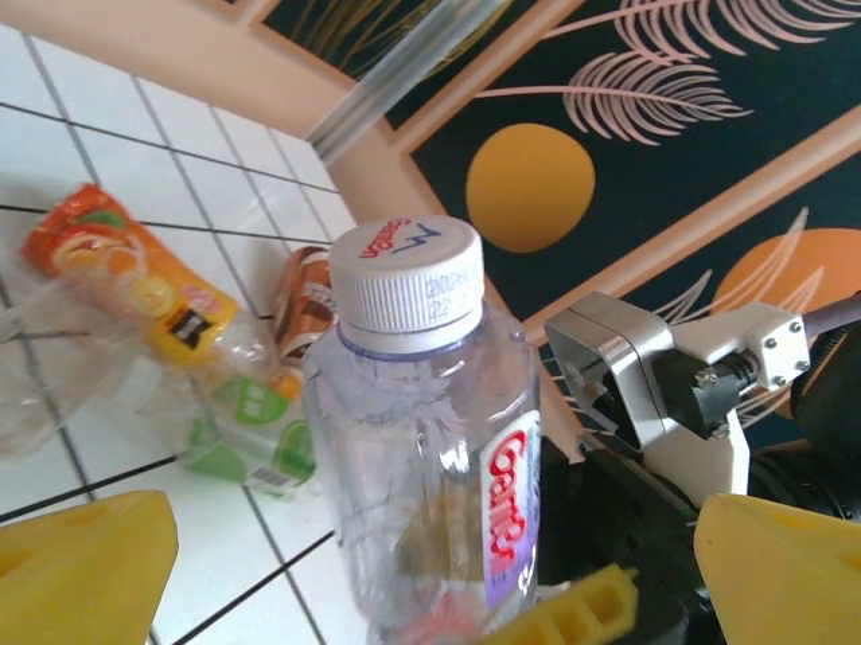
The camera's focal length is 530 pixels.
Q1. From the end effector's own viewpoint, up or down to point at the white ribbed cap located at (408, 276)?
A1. up

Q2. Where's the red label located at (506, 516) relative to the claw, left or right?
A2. right

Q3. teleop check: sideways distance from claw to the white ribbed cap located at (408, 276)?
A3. 0.005m to the left

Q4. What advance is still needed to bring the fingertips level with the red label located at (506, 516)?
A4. 0.021m

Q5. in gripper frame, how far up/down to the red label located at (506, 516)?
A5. 0.021m down

